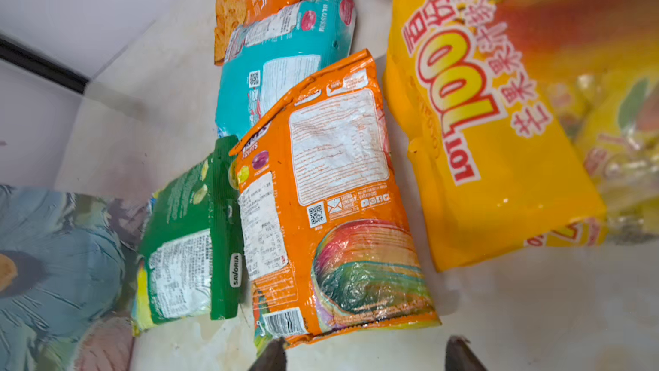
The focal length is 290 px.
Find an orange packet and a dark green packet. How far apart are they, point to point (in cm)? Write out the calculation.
Orange packet: at (334, 271), depth ~ 15.7 cm
Dark green packet: at (193, 242), depth ~ 22.5 cm
Difference in the image plane ~ 11.6 cm
Depth difference = 22.5 - 15.7 = 6.8 cm
Total distance = sqrt(difference in the image plane**2 + depth difference**2) = sqrt(11.6**2 + 6.8**2) = 13.4 cm
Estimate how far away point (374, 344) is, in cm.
16.3
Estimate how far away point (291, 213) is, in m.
0.175
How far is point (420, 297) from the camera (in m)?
0.144
